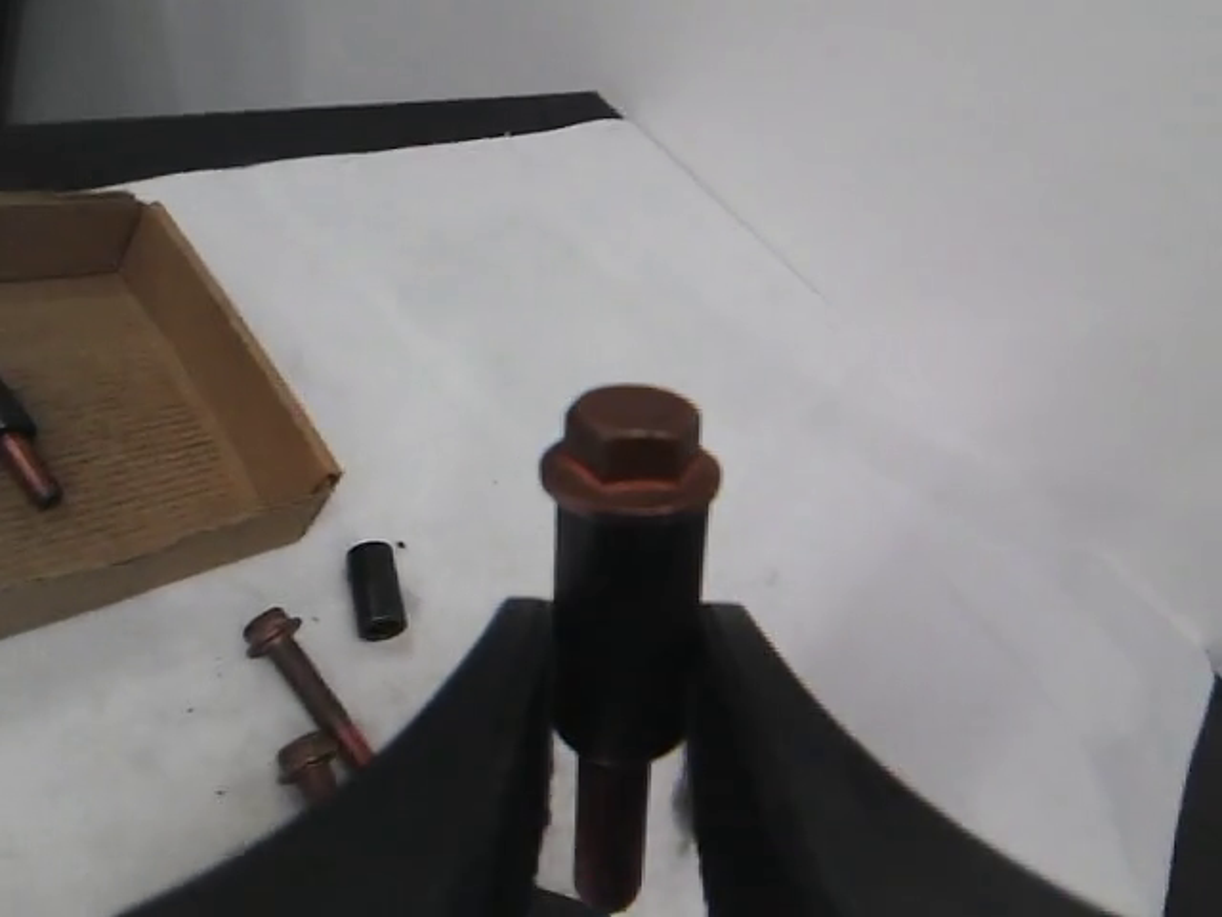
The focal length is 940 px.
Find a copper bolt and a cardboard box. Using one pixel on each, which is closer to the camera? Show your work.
Copper bolt: at (270, 635), depth ~ 31.4 cm
Cardboard box: at (184, 453), depth ~ 36.0 cm
Comparison: 31.4 < 36.0
Closer to the camera: copper bolt
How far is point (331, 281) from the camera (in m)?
0.470
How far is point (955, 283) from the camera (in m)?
0.674
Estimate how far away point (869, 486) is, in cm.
58.7
